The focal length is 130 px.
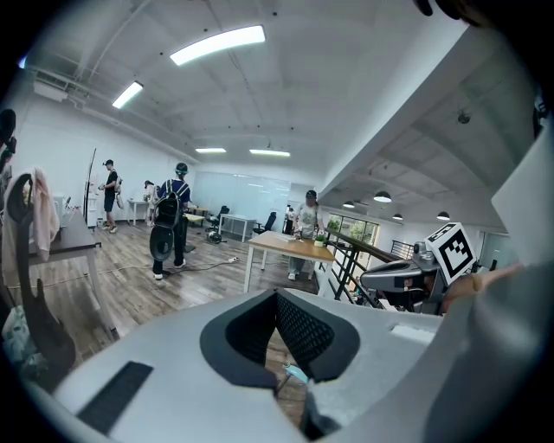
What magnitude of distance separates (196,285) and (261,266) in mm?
1252

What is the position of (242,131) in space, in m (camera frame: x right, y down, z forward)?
(-1.175, -3.157, 3.899)

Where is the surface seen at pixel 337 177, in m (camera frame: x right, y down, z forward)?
(1.334, -0.989, 2.662)

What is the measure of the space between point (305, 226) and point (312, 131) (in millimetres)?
3060

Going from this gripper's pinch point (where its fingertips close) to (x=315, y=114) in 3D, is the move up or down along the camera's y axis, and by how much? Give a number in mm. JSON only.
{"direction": "up", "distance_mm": 2773}

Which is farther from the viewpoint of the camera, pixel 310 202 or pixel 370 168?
pixel 370 168

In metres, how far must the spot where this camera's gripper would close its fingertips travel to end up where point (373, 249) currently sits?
1.27

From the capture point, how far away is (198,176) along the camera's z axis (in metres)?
5.28

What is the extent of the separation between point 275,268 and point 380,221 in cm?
707.9

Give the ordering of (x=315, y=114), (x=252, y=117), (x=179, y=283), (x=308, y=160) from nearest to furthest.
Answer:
1. (x=179, y=283)
2. (x=315, y=114)
3. (x=252, y=117)
4. (x=308, y=160)

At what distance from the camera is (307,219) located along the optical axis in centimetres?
220.8

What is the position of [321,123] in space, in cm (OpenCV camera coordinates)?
(120.3, -267.6, 292.7)

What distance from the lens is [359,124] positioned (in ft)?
5.05

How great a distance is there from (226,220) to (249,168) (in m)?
2.33

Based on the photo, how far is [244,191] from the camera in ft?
16.49

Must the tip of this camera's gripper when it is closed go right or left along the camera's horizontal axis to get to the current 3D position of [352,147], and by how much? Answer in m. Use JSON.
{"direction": "right", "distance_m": 1.219}

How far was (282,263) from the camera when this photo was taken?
2.98 metres

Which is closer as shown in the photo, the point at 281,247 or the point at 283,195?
the point at 281,247

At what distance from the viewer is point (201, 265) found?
207.4cm

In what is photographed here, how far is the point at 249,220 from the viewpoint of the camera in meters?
4.22

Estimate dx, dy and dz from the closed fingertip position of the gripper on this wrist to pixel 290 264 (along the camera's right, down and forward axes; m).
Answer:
(0.247, 0.742, 2.284)

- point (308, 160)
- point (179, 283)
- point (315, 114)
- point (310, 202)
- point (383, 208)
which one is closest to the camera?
point (179, 283)

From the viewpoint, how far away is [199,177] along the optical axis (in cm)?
527.8

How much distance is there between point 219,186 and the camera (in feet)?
16.90

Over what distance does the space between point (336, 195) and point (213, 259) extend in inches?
241.58

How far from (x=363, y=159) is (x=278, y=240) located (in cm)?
175.2
